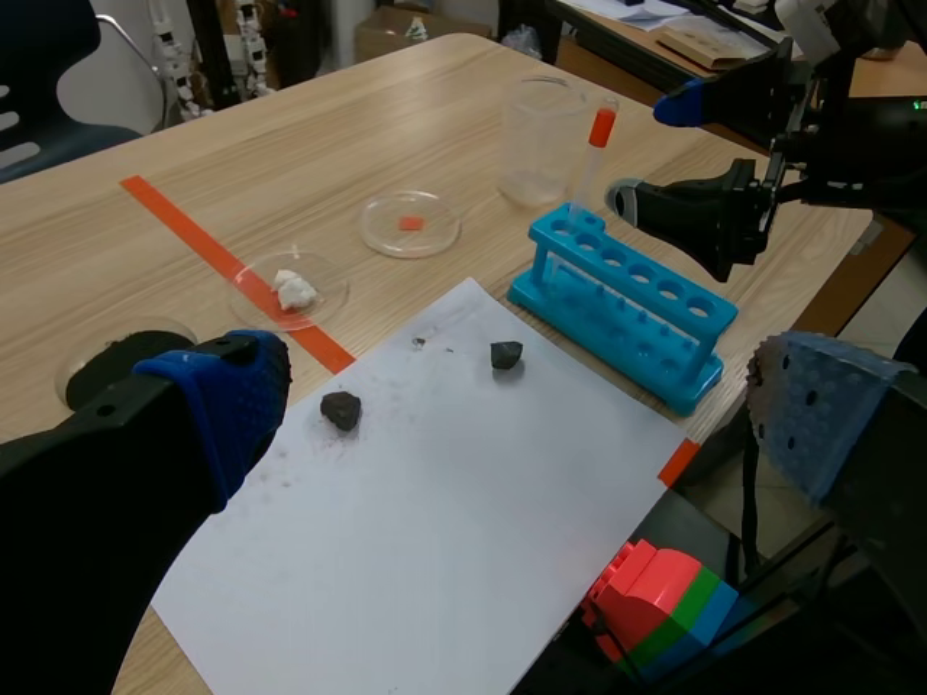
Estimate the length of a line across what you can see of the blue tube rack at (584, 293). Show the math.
Actual span ≈ 16.0 cm
Opposite edges: (536, 246), (722, 370)
Apparent span = √((722 - 536)² + (370 - 246)²) = 224 px
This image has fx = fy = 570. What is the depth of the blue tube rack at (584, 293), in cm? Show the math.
Depth = focal length · actual span / apparent span = 570 · 16.0 / 224 = 40.7 cm
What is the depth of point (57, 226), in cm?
47.3
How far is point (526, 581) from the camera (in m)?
0.309
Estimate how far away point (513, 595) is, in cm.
30.3
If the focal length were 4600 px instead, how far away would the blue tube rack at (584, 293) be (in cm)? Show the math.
Depth = focal length · actual span / apparent span = 4600 · 16.0 / 224 = 328.6 cm
